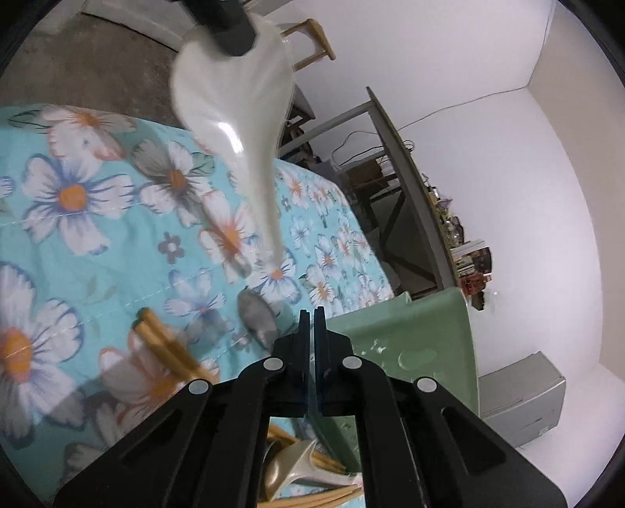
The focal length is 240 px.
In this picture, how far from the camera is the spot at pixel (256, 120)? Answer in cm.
11.7 cm
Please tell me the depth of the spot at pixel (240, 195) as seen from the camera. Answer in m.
0.199 m
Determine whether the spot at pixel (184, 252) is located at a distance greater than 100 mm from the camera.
yes
